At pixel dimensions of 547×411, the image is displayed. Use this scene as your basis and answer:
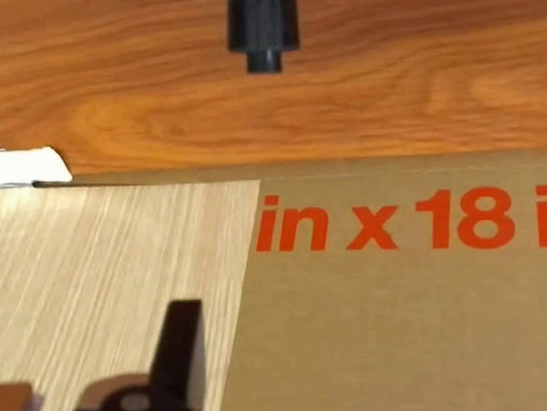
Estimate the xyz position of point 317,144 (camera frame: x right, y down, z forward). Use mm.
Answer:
(20, -28, 345)

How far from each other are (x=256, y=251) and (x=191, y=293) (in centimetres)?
3.5

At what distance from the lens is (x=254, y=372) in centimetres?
30.5

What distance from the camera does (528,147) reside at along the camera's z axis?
1.061ft

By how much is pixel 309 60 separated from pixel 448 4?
6.0cm

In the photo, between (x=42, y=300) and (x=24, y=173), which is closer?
(x=42, y=300)

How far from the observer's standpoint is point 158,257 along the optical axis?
14.02 inches

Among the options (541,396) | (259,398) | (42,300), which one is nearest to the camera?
(541,396)

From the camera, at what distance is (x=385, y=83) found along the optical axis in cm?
30.7

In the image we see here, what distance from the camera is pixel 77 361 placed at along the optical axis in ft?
1.097

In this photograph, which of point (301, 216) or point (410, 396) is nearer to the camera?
point (410, 396)

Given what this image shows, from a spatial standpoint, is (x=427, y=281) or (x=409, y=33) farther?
(x=427, y=281)

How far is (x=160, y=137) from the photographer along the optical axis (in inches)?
14.17

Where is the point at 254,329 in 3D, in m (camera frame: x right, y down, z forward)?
(-0.008, 0.053, 0.318)

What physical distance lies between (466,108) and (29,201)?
23.6 centimetres

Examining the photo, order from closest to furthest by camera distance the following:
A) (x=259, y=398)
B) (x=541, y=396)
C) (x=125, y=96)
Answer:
1. (x=541, y=396)
2. (x=259, y=398)
3. (x=125, y=96)

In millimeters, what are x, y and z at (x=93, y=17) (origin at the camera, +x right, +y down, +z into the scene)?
(-73, -76, 305)

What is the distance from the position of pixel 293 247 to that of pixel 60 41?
5.28 inches

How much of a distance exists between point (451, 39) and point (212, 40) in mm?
95

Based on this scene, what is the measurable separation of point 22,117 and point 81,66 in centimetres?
5.4

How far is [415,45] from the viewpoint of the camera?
28.9cm

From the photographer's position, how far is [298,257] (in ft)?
1.095

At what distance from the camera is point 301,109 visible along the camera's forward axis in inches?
12.90
